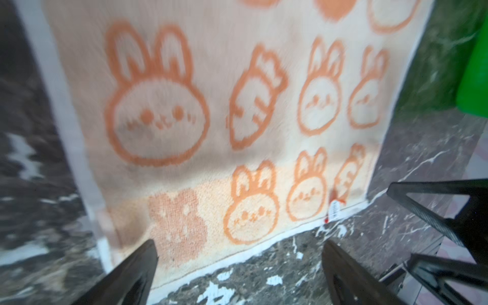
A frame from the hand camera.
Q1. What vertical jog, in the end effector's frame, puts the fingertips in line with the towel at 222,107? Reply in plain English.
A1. The up/down move of the end effector in its own frame that lines it up with the towel at 222,107 is 64 millimeters up.

